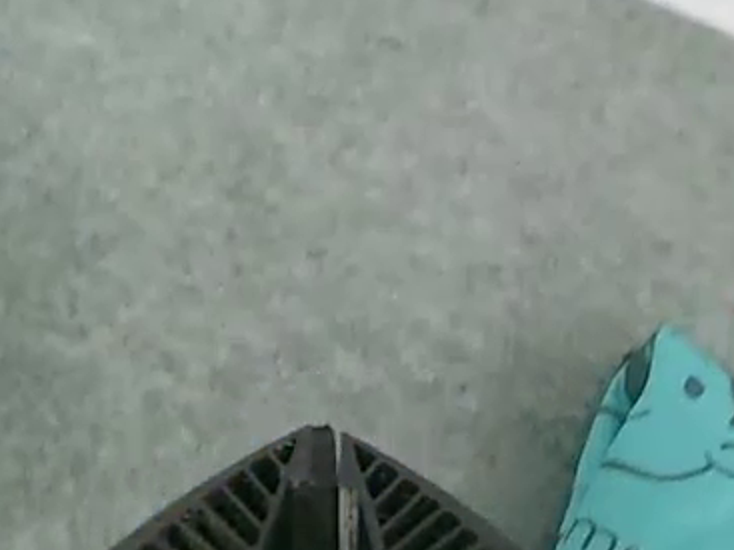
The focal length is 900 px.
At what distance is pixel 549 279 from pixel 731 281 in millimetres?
99

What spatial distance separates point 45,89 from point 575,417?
0.879ft

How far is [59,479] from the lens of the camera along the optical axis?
1.092ft

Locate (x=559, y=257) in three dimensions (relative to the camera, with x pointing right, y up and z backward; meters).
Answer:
(0.091, 0.008, -0.423)

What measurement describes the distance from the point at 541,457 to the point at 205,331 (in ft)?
0.498

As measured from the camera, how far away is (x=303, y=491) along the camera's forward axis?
119 mm

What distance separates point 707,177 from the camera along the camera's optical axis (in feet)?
1.520

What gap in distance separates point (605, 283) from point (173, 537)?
348 mm

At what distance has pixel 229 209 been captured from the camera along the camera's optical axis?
1.279 feet

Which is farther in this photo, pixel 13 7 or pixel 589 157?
pixel 589 157

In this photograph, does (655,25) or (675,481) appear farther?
(655,25)

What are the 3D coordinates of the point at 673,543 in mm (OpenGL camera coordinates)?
(117, -102, -338)

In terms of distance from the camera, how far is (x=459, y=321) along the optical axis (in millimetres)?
397

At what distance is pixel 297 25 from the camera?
435mm

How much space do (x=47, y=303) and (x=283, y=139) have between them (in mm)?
125

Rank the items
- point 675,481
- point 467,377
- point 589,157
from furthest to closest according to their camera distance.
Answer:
point 589,157 → point 467,377 → point 675,481

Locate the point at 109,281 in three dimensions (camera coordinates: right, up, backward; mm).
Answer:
(-103, -3, -365)

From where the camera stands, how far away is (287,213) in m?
0.396

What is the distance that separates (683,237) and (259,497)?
0.374 meters

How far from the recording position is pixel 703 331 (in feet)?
1.403

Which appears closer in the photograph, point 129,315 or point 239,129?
point 129,315

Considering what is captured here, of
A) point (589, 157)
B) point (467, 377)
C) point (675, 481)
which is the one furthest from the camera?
point (589, 157)

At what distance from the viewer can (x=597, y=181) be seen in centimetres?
44.5
